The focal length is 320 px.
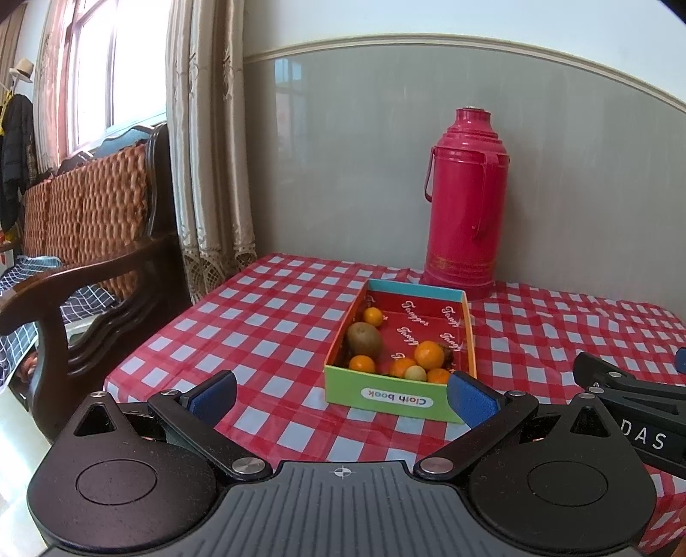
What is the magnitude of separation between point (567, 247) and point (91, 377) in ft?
3.821

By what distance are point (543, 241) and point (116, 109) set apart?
1645 mm

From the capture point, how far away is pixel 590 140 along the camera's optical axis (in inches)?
19.02

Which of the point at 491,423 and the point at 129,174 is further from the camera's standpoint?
the point at 129,174

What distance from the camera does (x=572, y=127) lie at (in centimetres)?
49.0

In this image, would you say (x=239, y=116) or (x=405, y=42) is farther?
(x=239, y=116)

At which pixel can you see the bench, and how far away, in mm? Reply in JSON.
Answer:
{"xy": [107, 207], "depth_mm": 820}

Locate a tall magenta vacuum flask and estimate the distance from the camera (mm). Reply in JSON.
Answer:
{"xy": [464, 205], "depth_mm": 514}

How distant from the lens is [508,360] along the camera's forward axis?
1.402ft

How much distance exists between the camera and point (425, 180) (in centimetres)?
60.7

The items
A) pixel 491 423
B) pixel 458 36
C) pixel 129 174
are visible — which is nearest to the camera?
pixel 491 423

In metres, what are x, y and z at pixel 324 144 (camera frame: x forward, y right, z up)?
(0.706, -0.044, 0.364)

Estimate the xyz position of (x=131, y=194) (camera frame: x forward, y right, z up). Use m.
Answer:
(0.764, -0.626, 0.302)

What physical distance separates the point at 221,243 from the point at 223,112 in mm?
341

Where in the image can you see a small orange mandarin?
(373, 317)

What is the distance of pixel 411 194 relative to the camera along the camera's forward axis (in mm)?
691

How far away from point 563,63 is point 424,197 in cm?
48.5

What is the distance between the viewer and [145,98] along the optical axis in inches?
35.13

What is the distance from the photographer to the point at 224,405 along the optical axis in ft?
0.395

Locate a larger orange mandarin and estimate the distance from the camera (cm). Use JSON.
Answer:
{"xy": [428, 354], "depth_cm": 37.5}

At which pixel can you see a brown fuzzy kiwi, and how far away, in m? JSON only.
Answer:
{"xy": [365, 339], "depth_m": 0.401}

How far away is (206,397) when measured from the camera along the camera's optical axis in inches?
4.14
